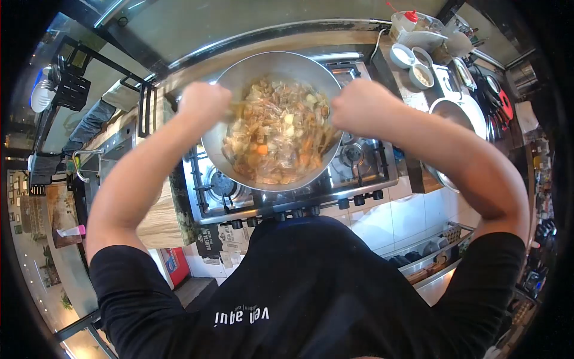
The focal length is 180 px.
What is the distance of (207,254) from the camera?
4.926 feet

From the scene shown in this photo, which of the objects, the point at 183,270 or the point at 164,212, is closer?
the point at 164,212

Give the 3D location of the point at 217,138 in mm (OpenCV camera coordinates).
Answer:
(-202, -128, 509)

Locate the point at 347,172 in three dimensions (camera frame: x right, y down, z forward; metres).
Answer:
(0.217, -0.034, 0.618)

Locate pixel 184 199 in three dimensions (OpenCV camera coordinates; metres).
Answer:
(-0.403, 0.068, 0.655)

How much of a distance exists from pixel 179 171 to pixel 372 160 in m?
0.74

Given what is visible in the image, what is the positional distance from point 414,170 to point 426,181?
0.06 metres

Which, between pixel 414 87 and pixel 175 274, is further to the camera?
pixel 175 274

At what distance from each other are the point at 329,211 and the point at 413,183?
34.40 inches

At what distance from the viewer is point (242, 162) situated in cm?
51.2

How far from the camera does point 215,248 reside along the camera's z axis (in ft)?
4.87

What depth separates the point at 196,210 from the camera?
2.093ft

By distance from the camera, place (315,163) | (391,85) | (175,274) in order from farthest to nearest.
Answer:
1. (175,274)
2. (391,85)
3. (315,163)

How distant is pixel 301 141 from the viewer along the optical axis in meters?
0.48

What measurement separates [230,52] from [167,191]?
0.57m

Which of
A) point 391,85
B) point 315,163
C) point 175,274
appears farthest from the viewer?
point 175,274

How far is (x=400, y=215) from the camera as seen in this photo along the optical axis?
1360mm

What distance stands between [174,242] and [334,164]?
0.66m

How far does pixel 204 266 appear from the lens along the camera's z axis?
4.928 feet

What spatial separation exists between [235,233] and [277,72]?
1292 mm

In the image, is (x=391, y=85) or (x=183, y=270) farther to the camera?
(x=183, y=270)

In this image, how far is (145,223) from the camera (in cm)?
58.5

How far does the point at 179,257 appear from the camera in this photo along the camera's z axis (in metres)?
1.40
